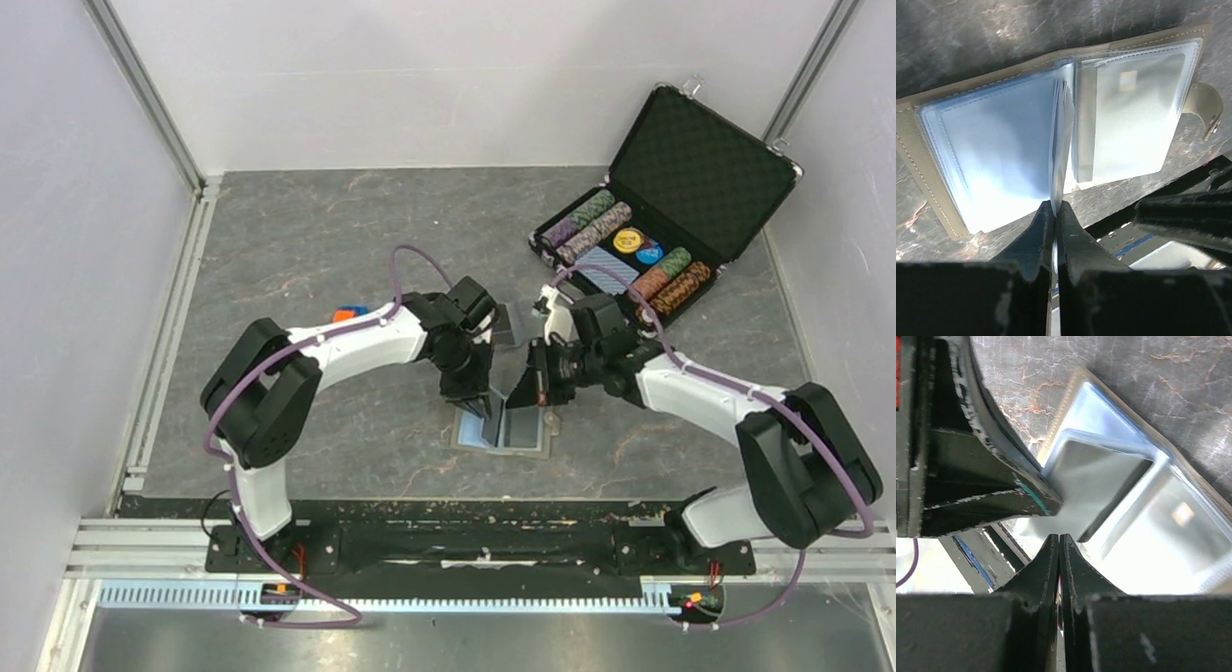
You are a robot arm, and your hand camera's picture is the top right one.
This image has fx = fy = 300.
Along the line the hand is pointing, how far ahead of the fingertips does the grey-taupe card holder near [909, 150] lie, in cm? 1.1
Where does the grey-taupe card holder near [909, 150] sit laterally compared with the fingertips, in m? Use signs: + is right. -0.065
